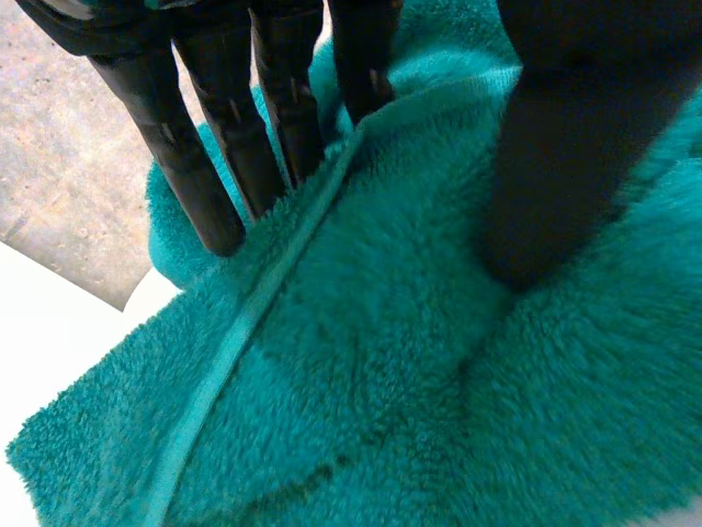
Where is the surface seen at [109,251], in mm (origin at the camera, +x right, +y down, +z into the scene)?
(-292, -18, 514)

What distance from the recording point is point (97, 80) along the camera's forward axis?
46.1 centimetres

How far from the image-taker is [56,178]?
470mm

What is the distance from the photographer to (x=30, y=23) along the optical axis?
1.394 feet

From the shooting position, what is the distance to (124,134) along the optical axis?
487 millimetres

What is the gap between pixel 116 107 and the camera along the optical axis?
47.4cm

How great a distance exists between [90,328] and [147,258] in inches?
4.33

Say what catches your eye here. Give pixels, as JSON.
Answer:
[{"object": "towel", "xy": [384, 384]}]

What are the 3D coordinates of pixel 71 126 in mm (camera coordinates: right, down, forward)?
(-304, -152, 463)

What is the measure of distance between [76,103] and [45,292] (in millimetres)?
204

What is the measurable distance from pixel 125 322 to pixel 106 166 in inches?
7.05

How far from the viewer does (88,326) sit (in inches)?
18.02

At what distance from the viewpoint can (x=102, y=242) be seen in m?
0.508

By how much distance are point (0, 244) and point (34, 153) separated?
0.103m

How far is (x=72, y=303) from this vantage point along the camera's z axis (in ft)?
1.538
